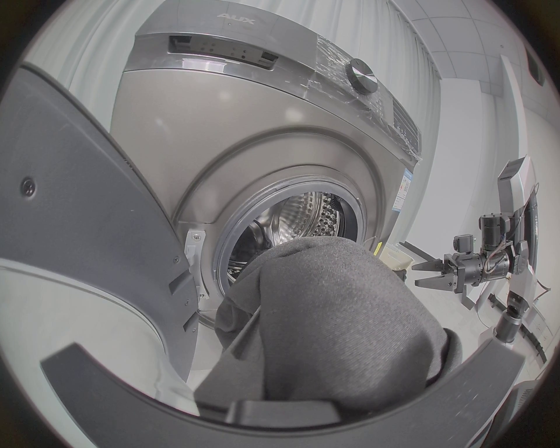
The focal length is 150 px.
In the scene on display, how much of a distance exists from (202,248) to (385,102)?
39.3 centimetres

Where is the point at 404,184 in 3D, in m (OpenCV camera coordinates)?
(0.321, -0.100, 0.313)

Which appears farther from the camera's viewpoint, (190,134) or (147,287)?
(190,134)

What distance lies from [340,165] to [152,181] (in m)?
0.259

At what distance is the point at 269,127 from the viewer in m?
0.156

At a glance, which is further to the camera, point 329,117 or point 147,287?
point 329,117

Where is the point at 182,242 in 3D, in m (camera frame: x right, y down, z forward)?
(-0.128, 0.025, 0.178)

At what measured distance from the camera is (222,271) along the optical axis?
0.218 metres

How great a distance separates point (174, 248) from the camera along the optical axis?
0.393ft

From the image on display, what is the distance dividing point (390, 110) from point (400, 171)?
0.476ft

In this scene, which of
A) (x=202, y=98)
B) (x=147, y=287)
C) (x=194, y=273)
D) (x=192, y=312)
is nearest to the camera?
(x=147, y=287)

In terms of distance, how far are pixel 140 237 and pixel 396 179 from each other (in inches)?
17.19

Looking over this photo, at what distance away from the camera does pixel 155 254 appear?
9.8 centimetres

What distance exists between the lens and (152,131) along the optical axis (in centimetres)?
11.1

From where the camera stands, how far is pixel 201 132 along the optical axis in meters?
0.132

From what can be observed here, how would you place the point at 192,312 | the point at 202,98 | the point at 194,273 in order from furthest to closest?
the point at 194,273
the point at 192,312
the point at 202,98

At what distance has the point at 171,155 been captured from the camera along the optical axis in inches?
5.12

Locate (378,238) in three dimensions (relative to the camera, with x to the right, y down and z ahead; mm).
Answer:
(263, 40, 360)

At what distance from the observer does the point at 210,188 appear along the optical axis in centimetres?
16.9

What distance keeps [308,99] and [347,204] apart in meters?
0.195

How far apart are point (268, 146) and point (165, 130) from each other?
11.7 centimetres

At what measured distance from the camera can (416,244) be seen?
1786 millimetres
